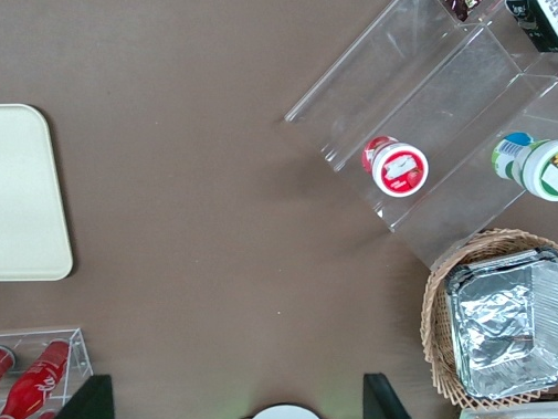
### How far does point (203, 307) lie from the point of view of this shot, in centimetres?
About 67 cm.

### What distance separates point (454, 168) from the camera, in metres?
About 0.60 m.

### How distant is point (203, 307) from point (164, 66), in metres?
About 0.35 m.

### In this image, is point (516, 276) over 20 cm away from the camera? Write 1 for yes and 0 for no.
1

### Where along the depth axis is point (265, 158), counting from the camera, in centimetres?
About 61 cm.

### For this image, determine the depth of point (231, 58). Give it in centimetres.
About 57 cm.

